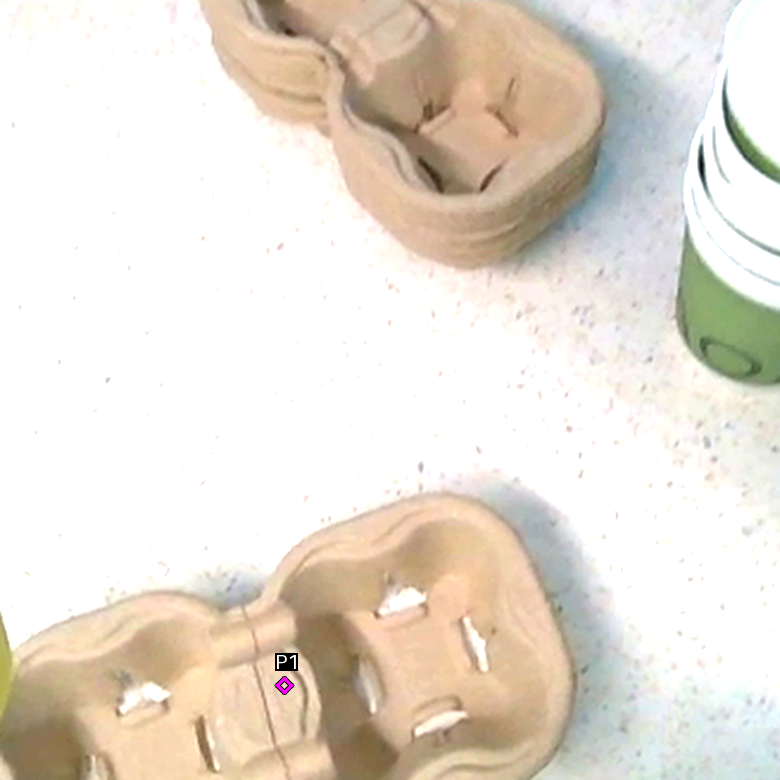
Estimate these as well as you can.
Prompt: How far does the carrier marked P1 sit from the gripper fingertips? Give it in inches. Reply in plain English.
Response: Measured from the fingertips, the carrier marked P1 is 10.3 inches away.

